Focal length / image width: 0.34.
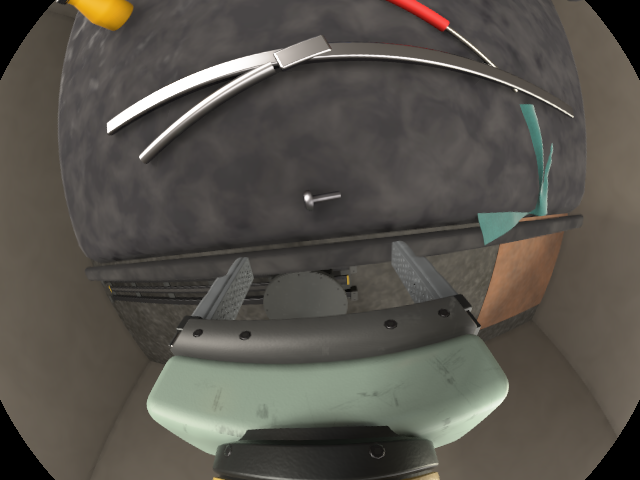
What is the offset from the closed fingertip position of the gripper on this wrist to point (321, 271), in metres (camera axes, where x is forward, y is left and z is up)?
(0.804, -0.006, -0.126)

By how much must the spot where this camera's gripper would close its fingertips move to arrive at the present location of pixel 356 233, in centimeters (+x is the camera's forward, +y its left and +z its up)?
(8.2, -4.1, 2.4)

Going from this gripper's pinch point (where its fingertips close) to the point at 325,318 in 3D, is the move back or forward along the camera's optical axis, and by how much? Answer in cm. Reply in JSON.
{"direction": "back", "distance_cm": 9.0}

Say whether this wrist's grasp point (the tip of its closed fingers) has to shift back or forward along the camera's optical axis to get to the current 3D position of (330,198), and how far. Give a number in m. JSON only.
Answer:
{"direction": "forward", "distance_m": 0.035}

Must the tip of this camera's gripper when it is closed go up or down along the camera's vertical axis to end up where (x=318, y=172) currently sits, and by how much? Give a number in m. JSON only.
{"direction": "up", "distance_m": 0.079}

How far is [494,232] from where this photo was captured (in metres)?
0.220

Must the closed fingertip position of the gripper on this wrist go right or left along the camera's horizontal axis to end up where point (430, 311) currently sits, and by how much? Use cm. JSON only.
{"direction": "right", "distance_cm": 3.9}

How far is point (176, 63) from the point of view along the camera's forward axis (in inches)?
5.54

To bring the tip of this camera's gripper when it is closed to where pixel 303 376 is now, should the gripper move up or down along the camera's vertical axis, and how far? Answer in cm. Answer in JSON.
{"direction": "down", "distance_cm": 2.1}

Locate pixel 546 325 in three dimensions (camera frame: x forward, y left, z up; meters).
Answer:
(1.285, -2.503, -0.945)

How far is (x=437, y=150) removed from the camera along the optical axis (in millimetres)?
184

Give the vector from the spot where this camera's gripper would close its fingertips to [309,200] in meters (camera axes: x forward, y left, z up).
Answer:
(0.025, 0.010, 0.051)

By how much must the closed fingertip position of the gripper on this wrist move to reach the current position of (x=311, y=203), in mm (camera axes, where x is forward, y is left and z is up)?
(27, 8, 49)

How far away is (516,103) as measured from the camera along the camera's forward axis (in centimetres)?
15.2

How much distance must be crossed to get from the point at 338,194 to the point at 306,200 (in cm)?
3.2

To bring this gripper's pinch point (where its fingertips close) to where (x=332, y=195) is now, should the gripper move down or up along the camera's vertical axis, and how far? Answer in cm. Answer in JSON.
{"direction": "up", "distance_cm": 5.8}

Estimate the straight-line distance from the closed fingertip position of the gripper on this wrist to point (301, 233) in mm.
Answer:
76

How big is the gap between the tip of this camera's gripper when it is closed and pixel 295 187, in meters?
0.079
